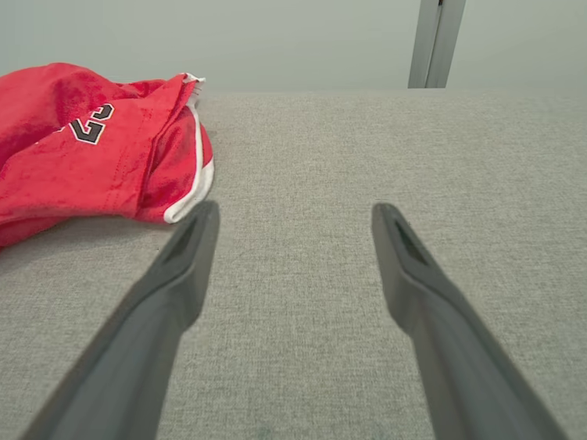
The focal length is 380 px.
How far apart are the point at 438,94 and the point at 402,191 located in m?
0.200

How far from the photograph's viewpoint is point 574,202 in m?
0.260

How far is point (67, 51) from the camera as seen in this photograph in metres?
0.696

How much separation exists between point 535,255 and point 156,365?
232mm

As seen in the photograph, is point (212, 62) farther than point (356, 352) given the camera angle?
Yes

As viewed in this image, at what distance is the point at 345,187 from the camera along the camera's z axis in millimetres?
279

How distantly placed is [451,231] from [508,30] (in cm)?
62.0

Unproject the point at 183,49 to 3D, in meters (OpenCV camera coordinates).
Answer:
(-0.208, -0.324, 0.693)

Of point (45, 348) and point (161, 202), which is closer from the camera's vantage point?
point (45, 348)

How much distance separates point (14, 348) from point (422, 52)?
739 mm

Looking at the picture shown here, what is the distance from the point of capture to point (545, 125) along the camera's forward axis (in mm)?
346

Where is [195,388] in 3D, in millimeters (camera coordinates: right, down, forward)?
(-46, 78, 181)

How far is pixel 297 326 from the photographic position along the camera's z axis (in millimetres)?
201

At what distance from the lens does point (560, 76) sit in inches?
28.27

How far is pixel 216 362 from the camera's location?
0.189 m

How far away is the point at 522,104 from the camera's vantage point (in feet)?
1.274

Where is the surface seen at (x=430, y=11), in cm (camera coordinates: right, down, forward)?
(24.2, -36.9, 64.8)

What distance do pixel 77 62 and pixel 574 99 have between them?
0.809 metres

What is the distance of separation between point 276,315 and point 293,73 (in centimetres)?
61.8

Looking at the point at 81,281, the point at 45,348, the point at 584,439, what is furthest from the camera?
the point at 81,281

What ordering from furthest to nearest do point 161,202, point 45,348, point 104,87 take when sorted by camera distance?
point 104,87 → point 161,202 → point 45,348

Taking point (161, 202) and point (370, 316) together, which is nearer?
point (370, 316)

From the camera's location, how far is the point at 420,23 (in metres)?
0.662
